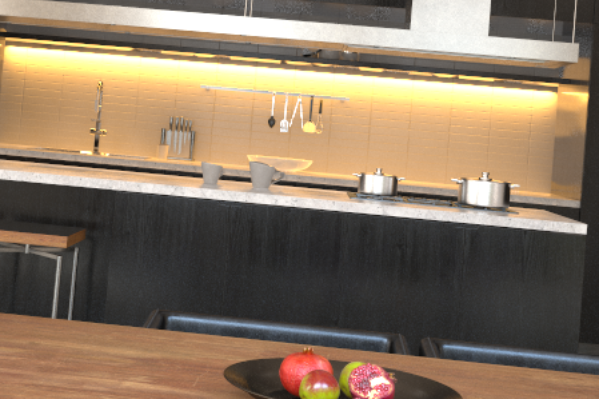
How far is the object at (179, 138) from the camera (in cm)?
921.3
